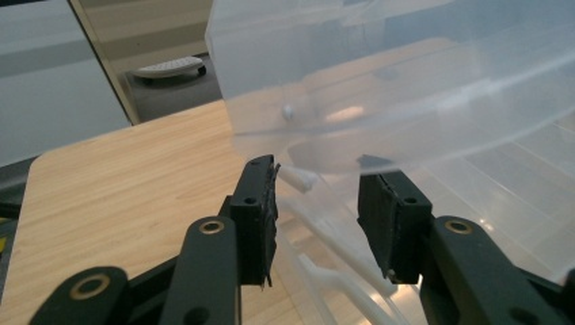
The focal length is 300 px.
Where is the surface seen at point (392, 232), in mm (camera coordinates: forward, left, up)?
(77, -27, -18)

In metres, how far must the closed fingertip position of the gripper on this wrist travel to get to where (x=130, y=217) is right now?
0.278

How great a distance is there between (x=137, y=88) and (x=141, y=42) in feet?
2.141

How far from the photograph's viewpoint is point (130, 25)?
3.836 ft

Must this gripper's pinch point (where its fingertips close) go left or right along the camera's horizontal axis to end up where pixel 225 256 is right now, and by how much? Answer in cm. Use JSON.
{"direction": "left", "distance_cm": 2.2}

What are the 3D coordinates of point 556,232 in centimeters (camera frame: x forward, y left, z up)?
(27.0, -24.8, -6.5)

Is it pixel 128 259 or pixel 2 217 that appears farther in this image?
pixel 2 217

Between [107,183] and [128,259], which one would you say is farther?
[107,183]

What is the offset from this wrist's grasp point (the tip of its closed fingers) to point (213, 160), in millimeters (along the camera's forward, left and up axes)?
(266, 105, 9)

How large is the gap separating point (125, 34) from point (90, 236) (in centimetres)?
115.2

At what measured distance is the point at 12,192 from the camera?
1189 millimetres

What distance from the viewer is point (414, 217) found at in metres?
0.074

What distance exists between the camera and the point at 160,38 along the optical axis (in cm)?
124.8

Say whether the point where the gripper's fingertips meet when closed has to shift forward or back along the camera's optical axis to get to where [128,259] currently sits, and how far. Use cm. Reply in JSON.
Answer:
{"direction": "forward", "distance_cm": 16.6}

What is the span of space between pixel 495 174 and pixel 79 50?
1367mm

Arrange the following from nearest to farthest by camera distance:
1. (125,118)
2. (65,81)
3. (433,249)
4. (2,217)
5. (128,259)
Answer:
(433,249) < (128,259) < (2,217) < (65,81) < (125,118)

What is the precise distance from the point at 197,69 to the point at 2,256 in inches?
53.51

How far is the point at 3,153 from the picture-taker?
3.907 ft

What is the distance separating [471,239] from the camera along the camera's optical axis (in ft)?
0.209

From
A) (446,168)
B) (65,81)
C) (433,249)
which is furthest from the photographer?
(65,81)

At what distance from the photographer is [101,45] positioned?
1.158 metres

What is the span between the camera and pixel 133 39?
3.946 feet

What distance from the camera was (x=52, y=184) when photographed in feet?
1.182

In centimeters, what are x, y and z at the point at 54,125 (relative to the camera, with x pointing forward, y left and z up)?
(121.9, 97.4, 15.4)

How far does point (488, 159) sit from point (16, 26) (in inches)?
55.33

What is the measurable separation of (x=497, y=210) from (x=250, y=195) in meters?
0.308
